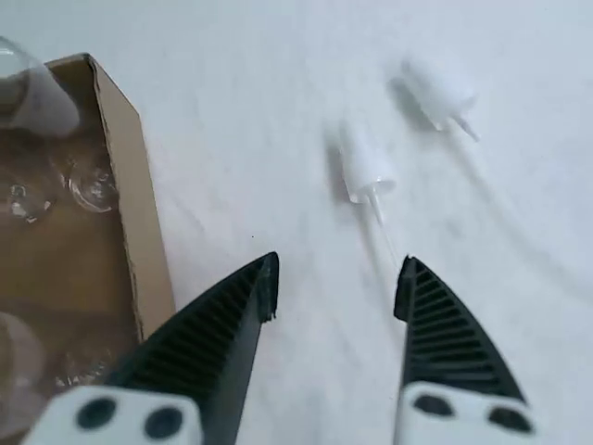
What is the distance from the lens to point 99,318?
21.0 cm

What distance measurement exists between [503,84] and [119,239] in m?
0.228

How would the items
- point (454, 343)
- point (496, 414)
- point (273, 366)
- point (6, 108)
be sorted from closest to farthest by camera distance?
point (496, 414) → point (454, 343) → point (6, 108) → point (273, 366)

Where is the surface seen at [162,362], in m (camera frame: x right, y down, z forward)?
(-0.030, 0.030, 0.089)

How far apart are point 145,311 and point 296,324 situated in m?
0.072

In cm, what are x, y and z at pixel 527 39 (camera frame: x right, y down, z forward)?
(13.0, -10.8, 24.6)

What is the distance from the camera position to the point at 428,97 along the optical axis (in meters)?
0.228

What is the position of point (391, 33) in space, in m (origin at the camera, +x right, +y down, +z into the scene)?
(0.052, -0.115, 0.255)

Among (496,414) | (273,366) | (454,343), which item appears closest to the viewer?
(496,414)

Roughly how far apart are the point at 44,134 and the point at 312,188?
123mm

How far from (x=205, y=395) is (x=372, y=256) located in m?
0.139

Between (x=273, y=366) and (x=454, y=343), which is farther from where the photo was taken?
(x=273, y=366)

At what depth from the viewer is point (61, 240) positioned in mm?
225

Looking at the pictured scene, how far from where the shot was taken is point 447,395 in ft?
0.255

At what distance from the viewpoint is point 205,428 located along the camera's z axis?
77 mm

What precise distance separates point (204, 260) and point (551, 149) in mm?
191

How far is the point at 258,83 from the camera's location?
0.821ft

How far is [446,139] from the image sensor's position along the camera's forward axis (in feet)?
0.746

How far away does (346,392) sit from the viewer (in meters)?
0.190

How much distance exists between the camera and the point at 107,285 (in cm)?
21.5

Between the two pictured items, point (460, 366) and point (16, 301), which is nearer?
point (460, 366)

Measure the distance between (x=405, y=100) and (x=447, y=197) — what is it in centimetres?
6.2

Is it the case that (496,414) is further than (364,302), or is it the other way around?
(364,302)
